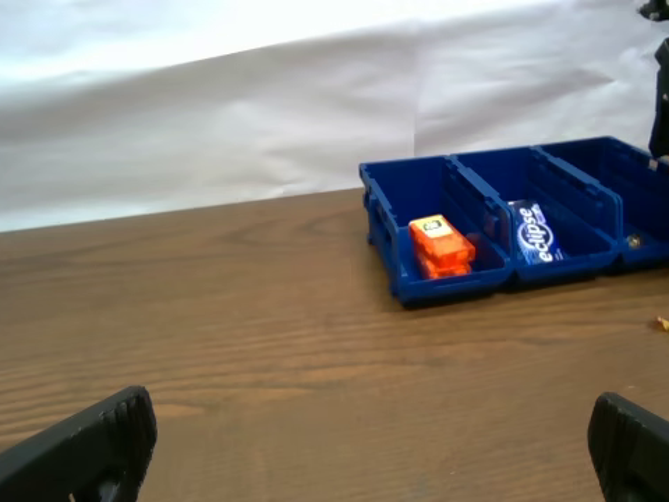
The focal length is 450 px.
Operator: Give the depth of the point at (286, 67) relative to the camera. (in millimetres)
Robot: 539
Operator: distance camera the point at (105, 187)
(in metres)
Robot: 0.590
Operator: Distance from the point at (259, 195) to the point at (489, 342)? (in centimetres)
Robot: 38.1
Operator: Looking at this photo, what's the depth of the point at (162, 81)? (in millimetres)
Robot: 534
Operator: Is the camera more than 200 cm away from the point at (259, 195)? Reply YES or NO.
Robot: NO.
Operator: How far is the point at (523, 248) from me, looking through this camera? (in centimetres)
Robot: 40.1
